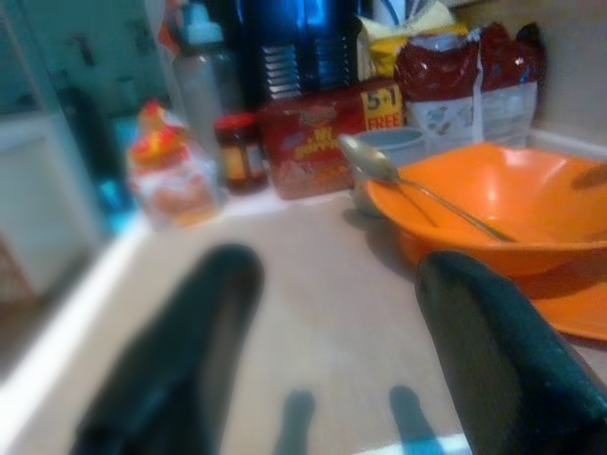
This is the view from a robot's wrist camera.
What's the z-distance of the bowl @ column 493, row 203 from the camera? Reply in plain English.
The z-distance from the camera to the bowl @ column 493, row 203 is 35.6 cm.
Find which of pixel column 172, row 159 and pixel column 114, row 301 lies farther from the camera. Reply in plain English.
Of pixel column 172, row 159 and pixel column 114, row 301, the more remote from the camera is pixel column 172, row 159.
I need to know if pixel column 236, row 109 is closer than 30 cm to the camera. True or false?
false
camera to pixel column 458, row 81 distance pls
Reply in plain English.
Pixel column 458, row 81 sits 46.5 cm from the camera.
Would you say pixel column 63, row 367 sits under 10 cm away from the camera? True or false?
false
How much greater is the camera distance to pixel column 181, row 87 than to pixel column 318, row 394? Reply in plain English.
The depth of pixel column 181, row 87 exceeds that of pixel column 318, row 394 by 34.3 cm.
